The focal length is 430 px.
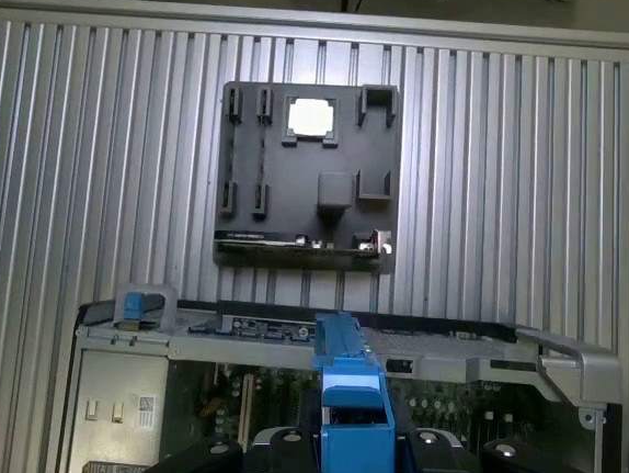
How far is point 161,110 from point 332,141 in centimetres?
20.5

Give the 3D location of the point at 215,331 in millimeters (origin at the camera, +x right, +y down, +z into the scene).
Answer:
(-79, 76, 346)

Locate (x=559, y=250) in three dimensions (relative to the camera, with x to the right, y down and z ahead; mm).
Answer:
(282, 16, 492)

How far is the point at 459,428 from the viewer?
459mm

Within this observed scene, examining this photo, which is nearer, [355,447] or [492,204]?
[355,447]

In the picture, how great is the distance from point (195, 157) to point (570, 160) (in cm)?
44.0

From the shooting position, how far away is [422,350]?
34.9 centimetres

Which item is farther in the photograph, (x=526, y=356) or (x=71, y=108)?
(x=71, y=108)

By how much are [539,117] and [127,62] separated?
0.496 metres

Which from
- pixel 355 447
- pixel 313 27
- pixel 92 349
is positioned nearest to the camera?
pixel 355 447

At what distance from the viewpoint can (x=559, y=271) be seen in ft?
1.606

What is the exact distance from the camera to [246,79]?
0.510 metres

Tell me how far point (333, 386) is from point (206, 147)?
435mm

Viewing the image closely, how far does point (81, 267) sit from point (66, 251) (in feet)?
0.090

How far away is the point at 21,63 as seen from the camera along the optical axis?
51.7 centimetres

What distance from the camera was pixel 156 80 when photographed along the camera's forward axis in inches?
20.19

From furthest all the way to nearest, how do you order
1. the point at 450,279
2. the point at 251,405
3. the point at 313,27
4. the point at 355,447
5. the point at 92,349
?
1. the point at 313,27
2. the point at 450,279
3. the point at 251,405
4. the point at 92,349
5. the point at 355,447

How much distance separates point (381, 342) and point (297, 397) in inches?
5.53

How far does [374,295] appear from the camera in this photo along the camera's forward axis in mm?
490

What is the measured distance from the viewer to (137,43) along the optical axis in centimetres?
51.5

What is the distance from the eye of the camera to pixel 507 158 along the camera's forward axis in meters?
0.502

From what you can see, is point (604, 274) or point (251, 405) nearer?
point (251, 405)

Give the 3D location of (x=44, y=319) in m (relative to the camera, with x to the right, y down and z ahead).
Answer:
(-0.310, 0.096, 0.492)
